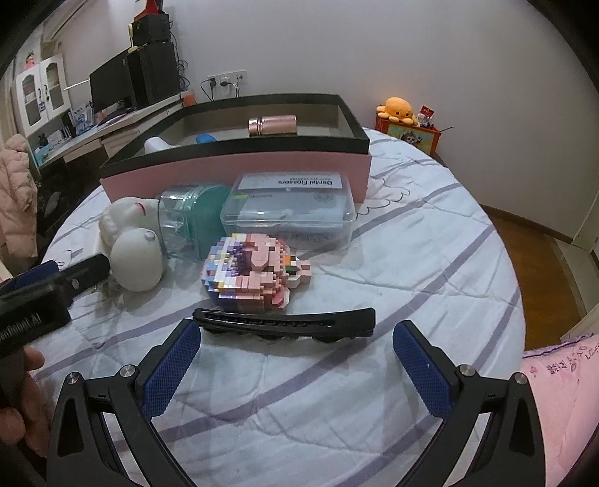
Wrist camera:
Say which is more distant from the camera: pixel (397, 414) or pixel (336, 236).
Answer: Pixel (336, 236).
Tell me how far it is between pixel (214, 298) and pixel (307, 431). In cm, please. No need to be exact.
Answer: 8 centimetres.
What distance is pixel (209, 112) from the camera at? In cm, please. No need to be exact.
Answer: 33 centimetres.
Say the depth of pixel (191, 94). In cm, please. No need to be exact.
Answer: 103 centimetres.
what is distance of pixel (307, 431) to the camera
In cm, please. No need to be exact.
Answer: 8 centimetres.
Depth reading at pixel (344, 364)? In cm, please. No need to be exact.
Answer: 11 centimetres.
Need depth of pixel (214, 298) from the camera. In cm, please. No need to be exact.
Answer: 12 centimetres.
